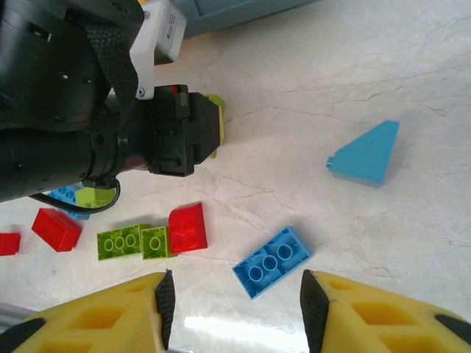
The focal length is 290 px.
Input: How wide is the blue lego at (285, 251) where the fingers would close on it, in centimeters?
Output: 2.9 cm
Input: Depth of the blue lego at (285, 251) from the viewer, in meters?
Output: 0.244 m
